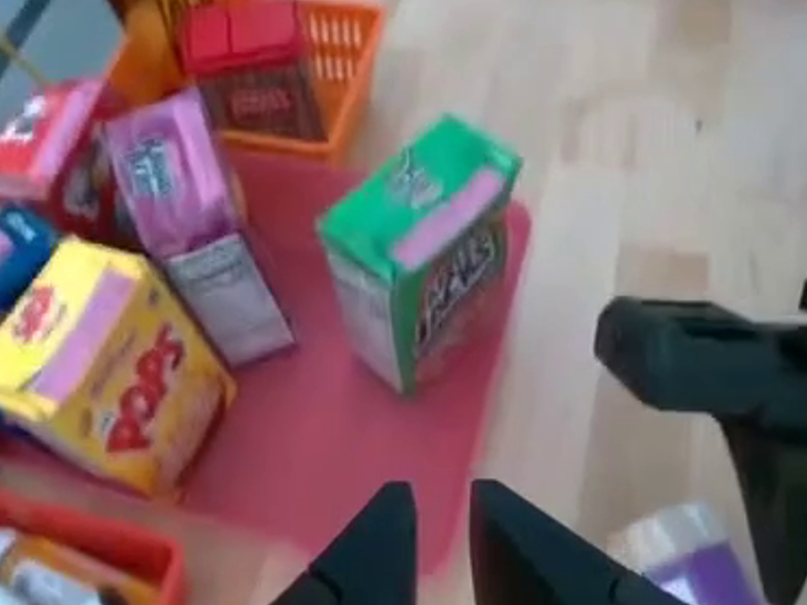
Q: Do you think the green box at (414,231) is too wide for the gripper fingers if they open to 0.06 m?
1. Yes
2. No
A: 1
Q: Considering only horizontal position, should the yellow box at (98,371) be moved right or left to be centred in the frame?
1. left
2. right
A: 2
Q: in this photo, which way does the yellow box at (98,371) have to slide to end up at the green box at (414,231): right or left?
1. right
2. left
A: 1
Q: Imagine someone sliding the yellow box at (98,371) over to the red tray at (323,436). Right or left, in the image?
1. right
2. left
A: 1
